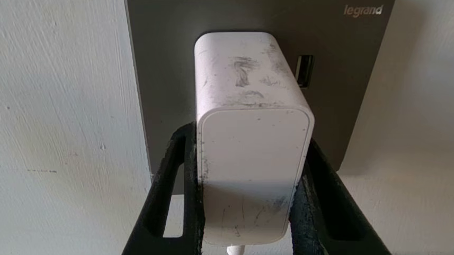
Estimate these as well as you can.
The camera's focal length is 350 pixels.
Operator: In this photo, which edge of the white adapter faces toward the dark grey wall socket: right or left?
Robot: Right.
Operator: To widen the gap between the white adapter and the dark grey wall socket by nudging only the dark grey wall socket, which side of the dark grey wall socket do you touch, right or left, in the camera's view?
Robot: Left.
